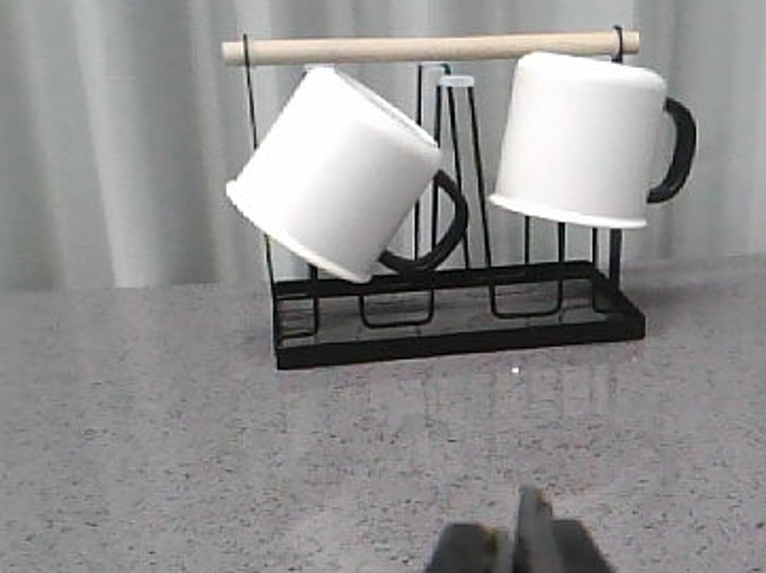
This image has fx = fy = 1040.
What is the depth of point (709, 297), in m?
0.734
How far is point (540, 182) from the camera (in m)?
0.572
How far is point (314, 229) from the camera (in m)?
0.546
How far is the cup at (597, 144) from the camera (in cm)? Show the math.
True size: about 8.6 cm
Edge pixels: (583, 224), (613, 64)
Apparent size = sqrt((613 - 583)^2 + (224 - 64)^2) = 163 px
Depth = focal length * true size / apparent size = 1040 * 8.6 / 163 = 54.9 cm
